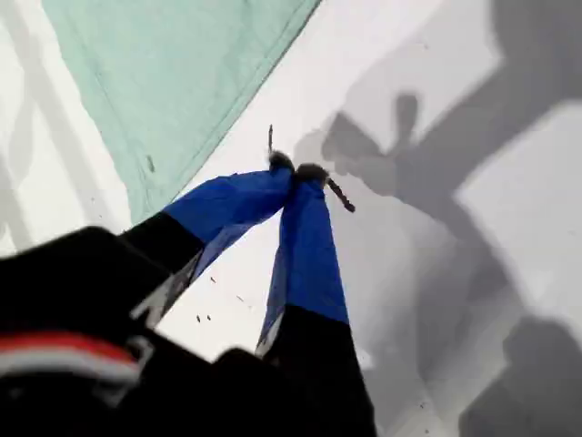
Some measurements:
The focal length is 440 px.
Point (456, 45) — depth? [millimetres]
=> roughly 122 mm
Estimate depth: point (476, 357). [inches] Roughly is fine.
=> roughly 6 in
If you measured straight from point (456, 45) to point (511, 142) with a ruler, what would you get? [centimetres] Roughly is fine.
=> roughly 3 cm
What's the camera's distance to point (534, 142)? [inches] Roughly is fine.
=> roughly 5 in
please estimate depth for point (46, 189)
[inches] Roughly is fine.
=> roughly 13 in
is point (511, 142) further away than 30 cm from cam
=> no
